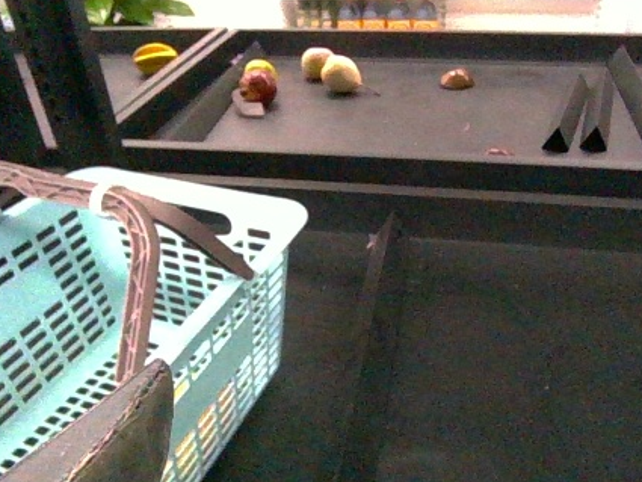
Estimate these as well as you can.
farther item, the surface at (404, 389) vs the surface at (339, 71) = surface at (339, 71)
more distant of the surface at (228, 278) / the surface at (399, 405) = surface at (399, 405)
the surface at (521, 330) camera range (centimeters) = 69.7
